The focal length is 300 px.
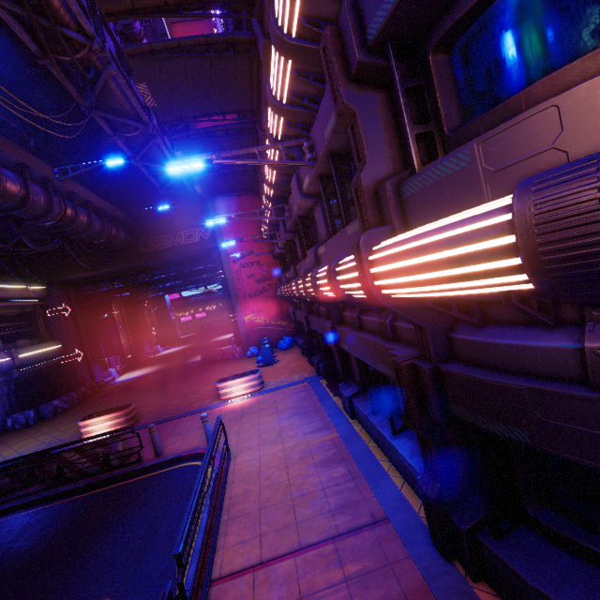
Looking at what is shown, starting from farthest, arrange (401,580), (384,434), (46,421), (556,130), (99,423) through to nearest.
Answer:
(46,421), (99,423), (384,434), (401,580), (556,130)

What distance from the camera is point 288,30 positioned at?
5219mm

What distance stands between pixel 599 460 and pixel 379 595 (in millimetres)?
3507

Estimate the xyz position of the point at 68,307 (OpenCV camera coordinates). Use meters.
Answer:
(-19.57, 0.60, 25.41)

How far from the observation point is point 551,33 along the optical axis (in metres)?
2.71

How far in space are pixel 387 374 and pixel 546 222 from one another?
4.28m

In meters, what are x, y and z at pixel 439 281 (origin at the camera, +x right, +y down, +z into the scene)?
(1.30, -0.17, 2.80)

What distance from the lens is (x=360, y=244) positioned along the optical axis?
3816mm

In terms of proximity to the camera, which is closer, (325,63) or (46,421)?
(325,63)

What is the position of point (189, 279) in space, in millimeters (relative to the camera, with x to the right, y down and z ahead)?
(-10683, -1955, 29094)

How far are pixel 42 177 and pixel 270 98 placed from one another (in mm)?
13669

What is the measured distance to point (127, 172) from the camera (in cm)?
2452

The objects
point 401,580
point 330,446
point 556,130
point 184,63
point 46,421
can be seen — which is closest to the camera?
point 556,130

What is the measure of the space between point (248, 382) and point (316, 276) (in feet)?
28.7

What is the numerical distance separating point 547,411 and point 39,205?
1904 centimetres

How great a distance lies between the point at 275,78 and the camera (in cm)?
652

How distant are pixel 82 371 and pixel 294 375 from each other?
20.4 metres

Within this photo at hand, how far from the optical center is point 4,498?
965 cm

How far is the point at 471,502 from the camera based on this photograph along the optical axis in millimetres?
4297

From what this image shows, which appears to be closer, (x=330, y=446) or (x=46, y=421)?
(x=330, y=446)

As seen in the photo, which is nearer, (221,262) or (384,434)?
(384,434)

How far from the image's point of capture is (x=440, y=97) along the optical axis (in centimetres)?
354

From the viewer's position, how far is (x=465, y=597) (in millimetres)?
3871
